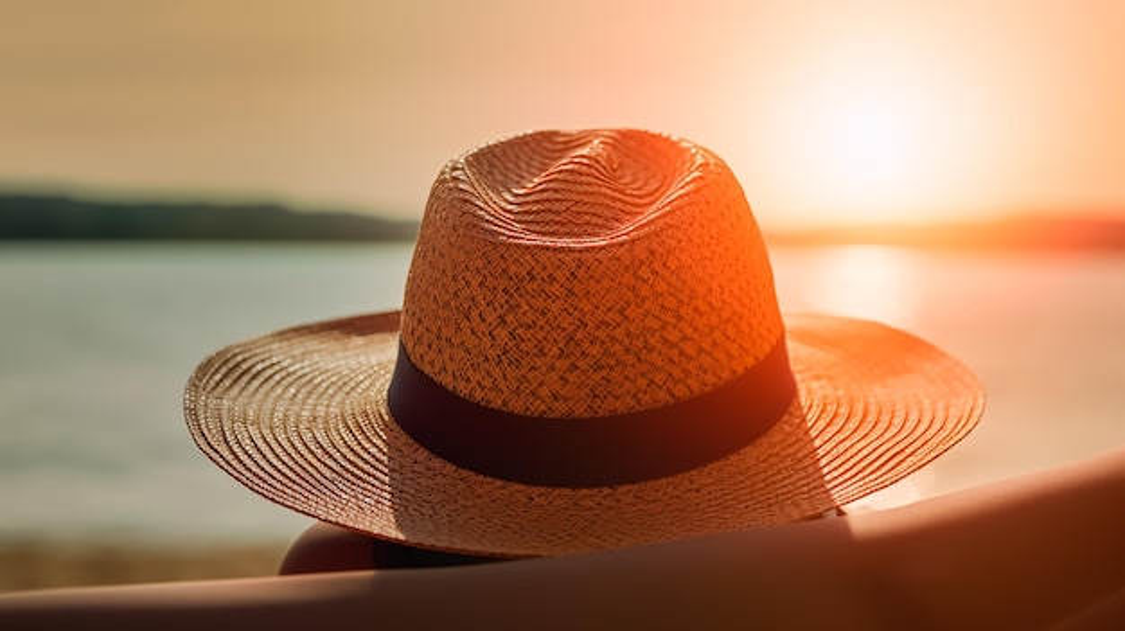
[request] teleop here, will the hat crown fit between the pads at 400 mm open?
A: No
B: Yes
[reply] B
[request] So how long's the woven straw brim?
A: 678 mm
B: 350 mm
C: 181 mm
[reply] B
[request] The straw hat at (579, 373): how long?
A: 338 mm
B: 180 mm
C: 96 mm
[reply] A
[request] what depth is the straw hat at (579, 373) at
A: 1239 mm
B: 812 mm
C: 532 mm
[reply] B
